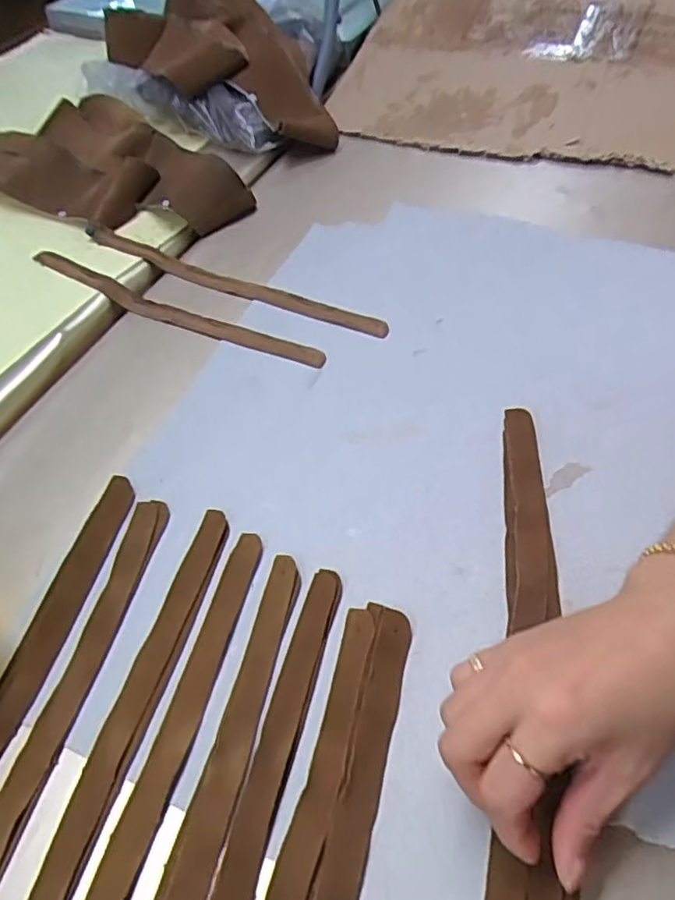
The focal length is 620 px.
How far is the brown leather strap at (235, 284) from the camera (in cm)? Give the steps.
Edges: (90, 236), (388, 334)
Physical span ≈ 28.0 cm
Span in pixels = sqrt((388 - 90)^2 + (334 - 236)^2) = 314 px
Depth = focal length * physical span / span in pixels = 620 * 28.0 / 314 = 55.3 cm
